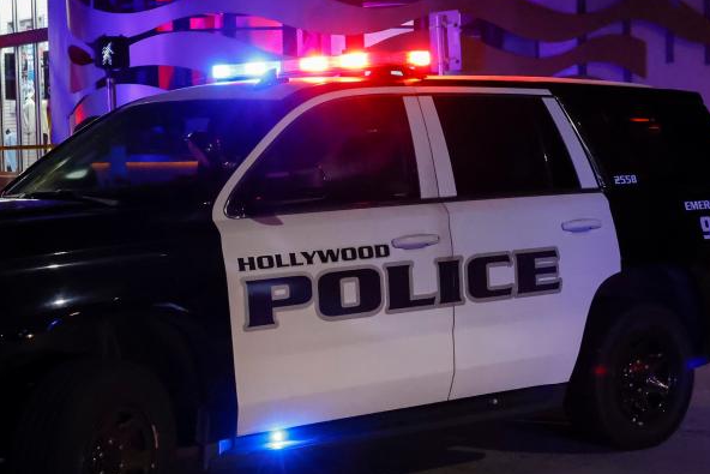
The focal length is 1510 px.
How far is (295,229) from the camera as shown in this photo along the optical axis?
657cm

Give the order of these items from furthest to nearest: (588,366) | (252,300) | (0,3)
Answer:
(0,3) → (588,366) → (252,300)

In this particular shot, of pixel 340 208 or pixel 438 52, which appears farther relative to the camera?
pixel 438 52

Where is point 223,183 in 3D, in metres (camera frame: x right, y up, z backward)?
(-0.56, 0.23, -6.48)

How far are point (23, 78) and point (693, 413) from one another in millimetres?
23497

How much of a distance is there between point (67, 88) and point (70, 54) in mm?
700

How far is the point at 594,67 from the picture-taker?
2547cm

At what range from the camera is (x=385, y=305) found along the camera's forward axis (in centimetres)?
679

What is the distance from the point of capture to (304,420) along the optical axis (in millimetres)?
6599

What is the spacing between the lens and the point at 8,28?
30.7 metres

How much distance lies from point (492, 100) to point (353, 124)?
2.85ft

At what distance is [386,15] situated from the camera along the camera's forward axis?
24211 millimetres

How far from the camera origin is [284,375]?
6.48 metres

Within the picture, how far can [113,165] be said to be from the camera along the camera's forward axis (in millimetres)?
7190

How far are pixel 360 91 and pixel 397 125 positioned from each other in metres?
0.24

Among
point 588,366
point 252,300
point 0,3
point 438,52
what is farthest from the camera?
point 0,3

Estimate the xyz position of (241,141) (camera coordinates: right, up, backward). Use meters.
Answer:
(-0.50, 0.42, -6.69)

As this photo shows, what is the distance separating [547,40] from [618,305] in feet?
57.0

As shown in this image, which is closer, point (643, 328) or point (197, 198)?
point (197, 198)

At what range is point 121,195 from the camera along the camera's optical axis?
6.66 m

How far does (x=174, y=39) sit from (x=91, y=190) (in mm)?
17940

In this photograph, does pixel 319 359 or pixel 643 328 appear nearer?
pixel 319 359

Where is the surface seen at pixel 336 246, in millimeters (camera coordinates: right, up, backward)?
(-81, -41, -6645)
